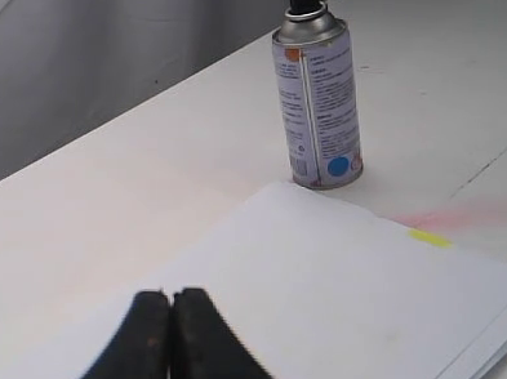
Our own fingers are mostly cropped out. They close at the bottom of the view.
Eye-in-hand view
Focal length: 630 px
[request] The paper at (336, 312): how far in front of the fingers, along the direction the hand points? I need it in cm. Leave out the unit.
[reply] 26
[request] What's the approach-axis offset to the can from the fingertips? I need it in cm. Leave out the unit.
[reply] 39
[request] Is the paper sitting left or right of the fingertips?
[reply] right
[request] How far across, left or right, is the can from the jaws? I need it in cm.
[reply] right: 12
